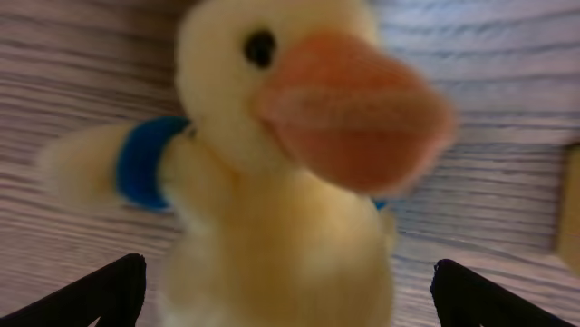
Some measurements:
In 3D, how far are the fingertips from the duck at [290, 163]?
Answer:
45 millimeters.
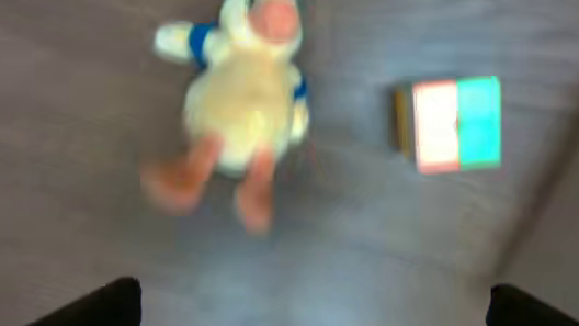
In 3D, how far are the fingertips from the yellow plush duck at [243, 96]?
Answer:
137 millimeters.
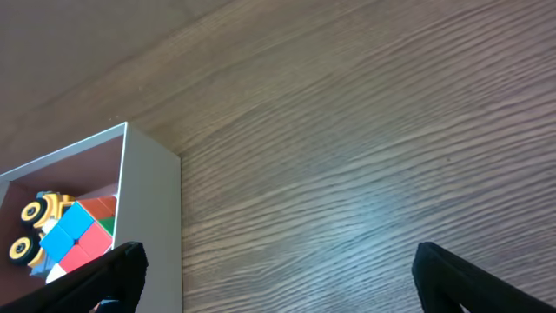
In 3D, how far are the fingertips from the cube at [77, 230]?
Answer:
220 millimeters.
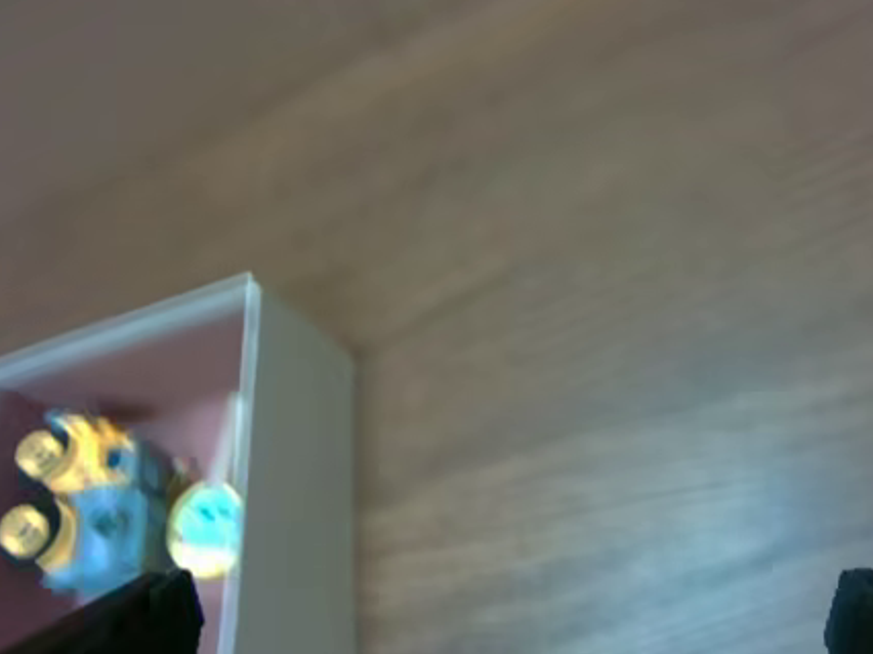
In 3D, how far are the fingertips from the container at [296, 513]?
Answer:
230 millimeters.
